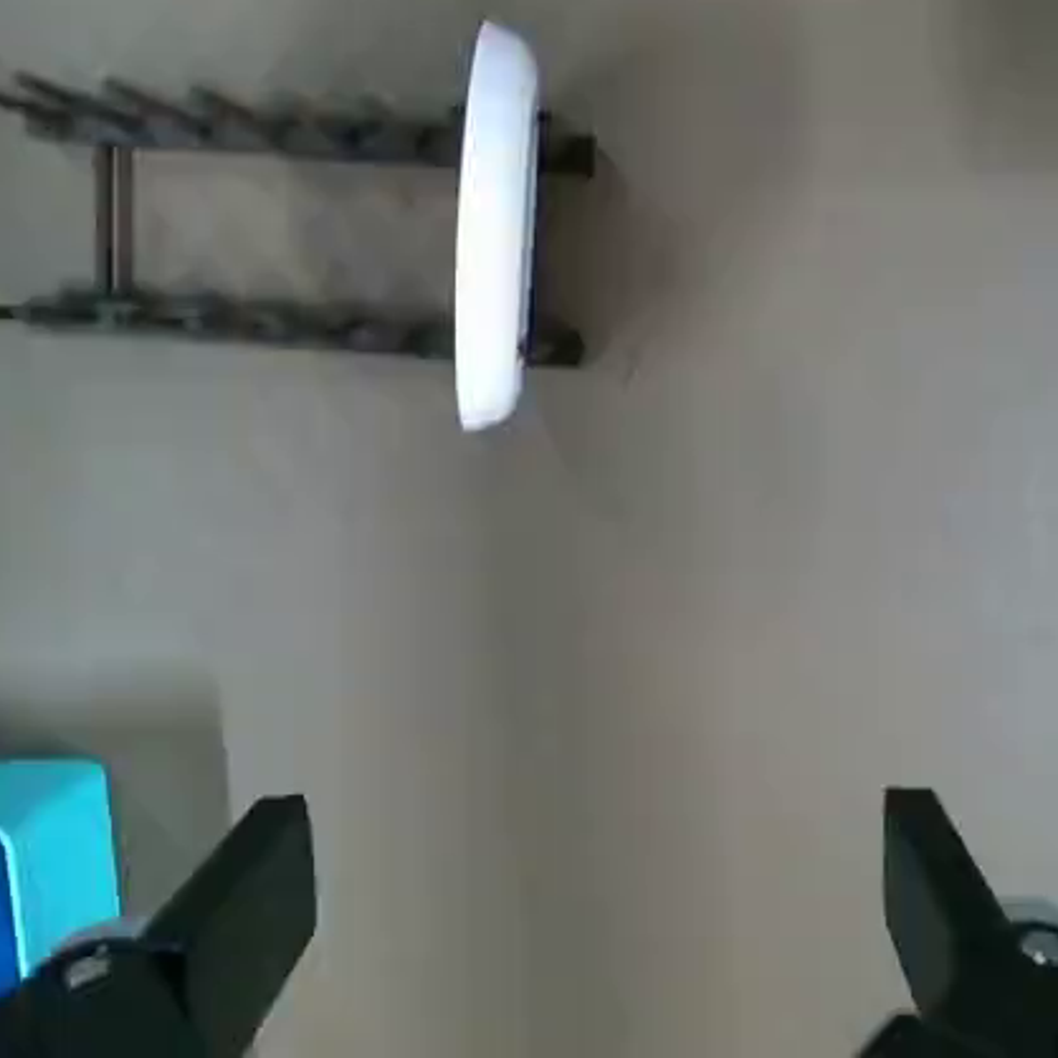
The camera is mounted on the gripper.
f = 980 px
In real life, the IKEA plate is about 16.3 centimeters long.
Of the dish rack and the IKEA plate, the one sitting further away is the dish rack.
